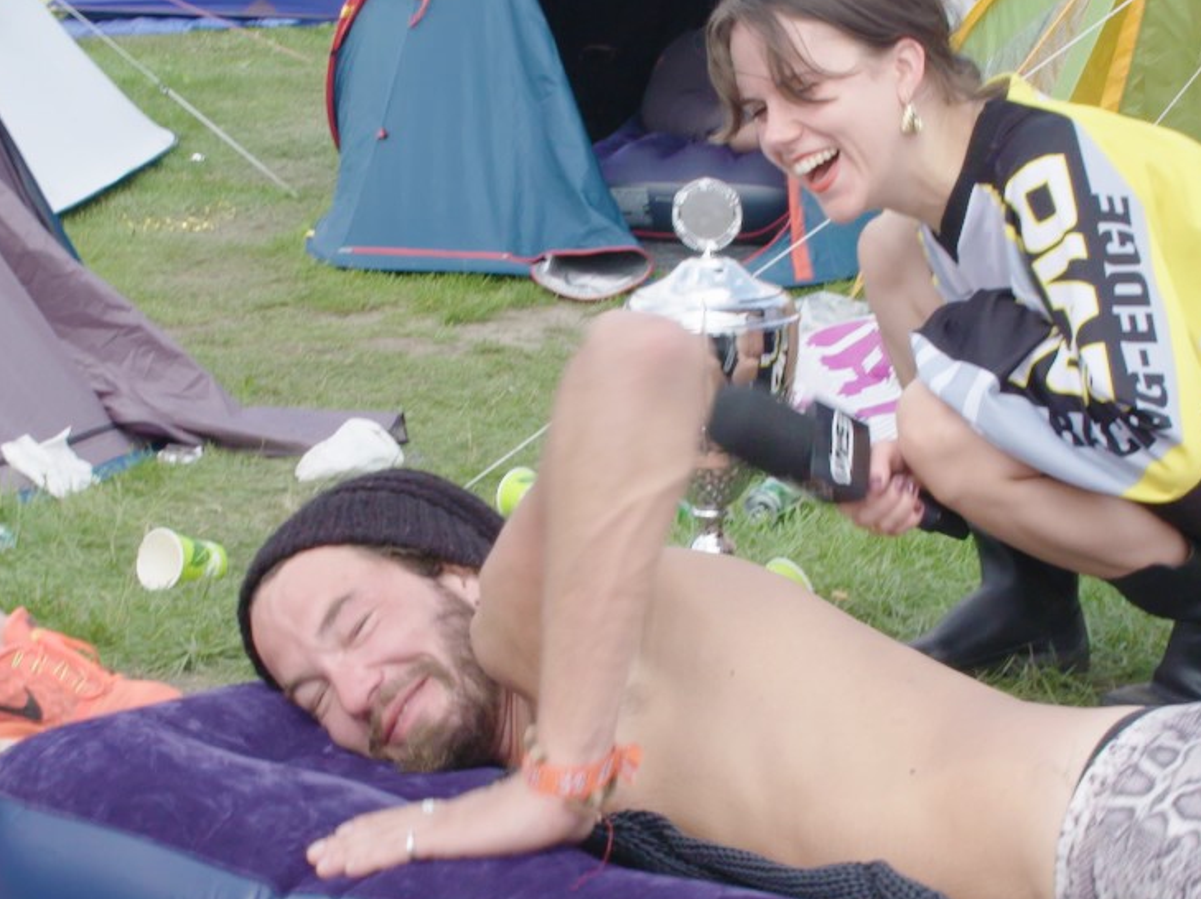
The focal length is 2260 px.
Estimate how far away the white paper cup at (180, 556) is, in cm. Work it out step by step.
Edge pixels: (135, 560), (227, 560)
Actual size ~ 17.2 cm
Apparent size = 227 - 135 = 92 px
Distance = focal length * actual size / apparent size = 2260 * 17.2 / 92 = 422.5 cm
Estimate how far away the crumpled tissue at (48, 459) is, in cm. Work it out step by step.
Edge pixels: (25, 435), (67, 497)
Actual size ~ 16.6 cm
Apparent size = sqrt((67 - 25)**2 + (497 - 435)**2) = 75 px
Distance = focal length * actual size / apparent size = 2260 * 16.6 / 75 = 500.2 cm
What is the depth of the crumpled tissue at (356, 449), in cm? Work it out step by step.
Edge pixels: (294, 472), (402, 446)
Actual size ~ 24.9 cm
Apparent size = sqrt((402 - 294)**2 + (472 - 446)**2) = 111 px
Distance = focal length * actual size / apparent size = 2260 * 24.9 / 111 = 507.0 cm
